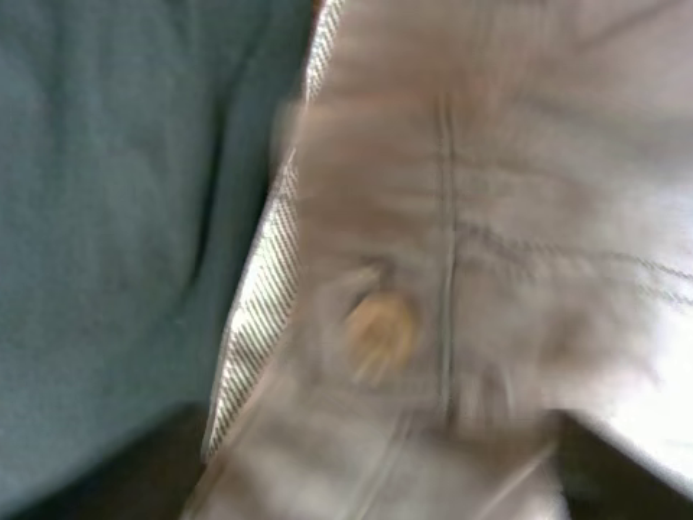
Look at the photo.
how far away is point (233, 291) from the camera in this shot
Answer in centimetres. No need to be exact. Maybe 18 centimetres.
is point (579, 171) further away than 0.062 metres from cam yep
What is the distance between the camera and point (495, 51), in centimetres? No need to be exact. The camera is 13 centimetres from point (495, 51).
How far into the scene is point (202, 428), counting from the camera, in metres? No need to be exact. About 0.09 metres from the camera.
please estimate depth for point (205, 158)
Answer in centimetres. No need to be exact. I'd say 16 centimetres.
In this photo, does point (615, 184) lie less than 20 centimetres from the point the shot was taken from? yep
